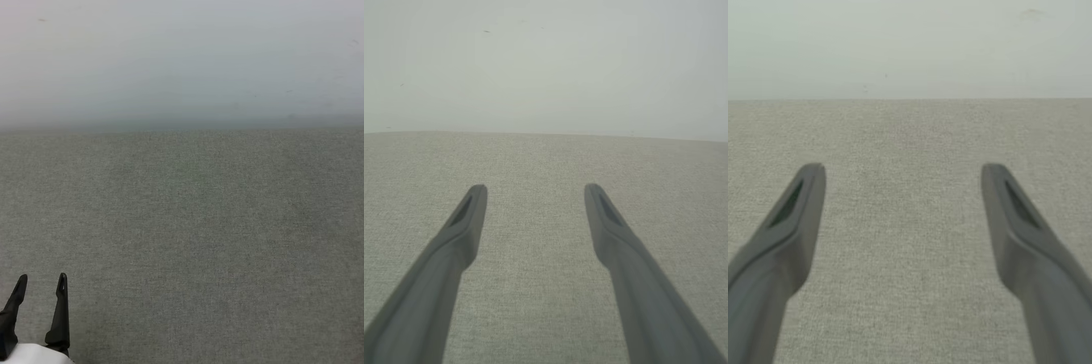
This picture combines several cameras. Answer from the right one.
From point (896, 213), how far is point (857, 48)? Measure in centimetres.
40.3 cm
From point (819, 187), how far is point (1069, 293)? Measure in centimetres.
6.3 cm
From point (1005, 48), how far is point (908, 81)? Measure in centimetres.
16.7 cm
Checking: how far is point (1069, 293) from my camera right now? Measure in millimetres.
71 mm
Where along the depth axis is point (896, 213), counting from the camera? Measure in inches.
12.8 in
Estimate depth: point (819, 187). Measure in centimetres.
10.2 cm
